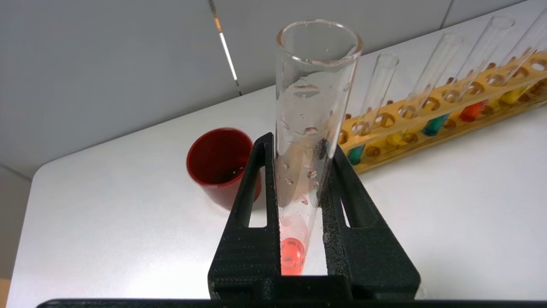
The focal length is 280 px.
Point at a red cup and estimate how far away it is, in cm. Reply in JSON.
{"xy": [219, 152], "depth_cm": 37.2}
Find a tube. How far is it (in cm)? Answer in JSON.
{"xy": [386, 60], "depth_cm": 23.7}
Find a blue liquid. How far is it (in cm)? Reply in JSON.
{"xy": [439, 120], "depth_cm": 34.5}
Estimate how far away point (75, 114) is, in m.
0.427
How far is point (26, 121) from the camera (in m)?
0.410
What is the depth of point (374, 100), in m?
0.272
